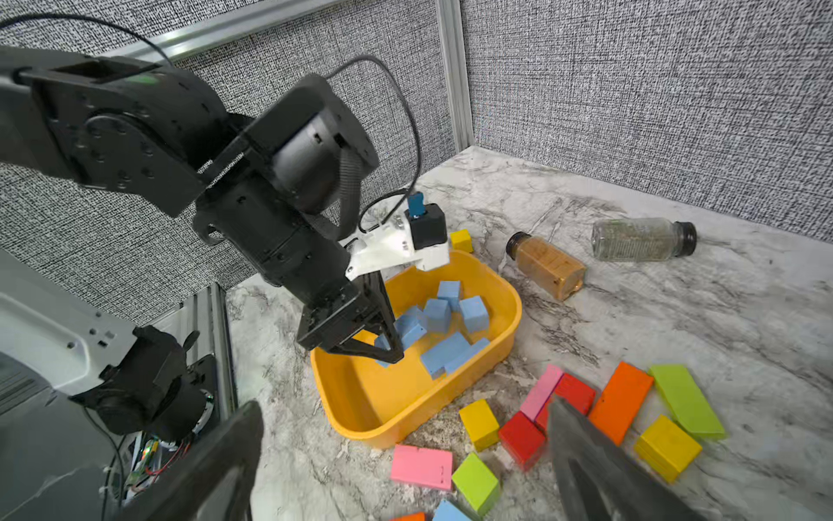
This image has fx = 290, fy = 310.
[request] If the light-blue cube @ column 449, row 294 and the yellow cube @ column 666, row 447 were swept leftward together in the camera's view, which of the yellow cube @ column 666, row 447 or the light-blue cube @ column 449, row 294 would be at the back, liable to be bumped from behind?
[reply] the yellow cube
[request] If the gripper were directly over the yellow cube @ column 666, row 447 but should be over the light-blue cube @ column 449, row 294, which way should it shift to correct the error, left or right?
[reply] left
[request] If I tell someone to run a cable straight from the camera to one object, which needs more cable, the yellow cube @ column 666, row 447 or the light-blue cube @ column 449, row 294?
[reply] the light-blue cube
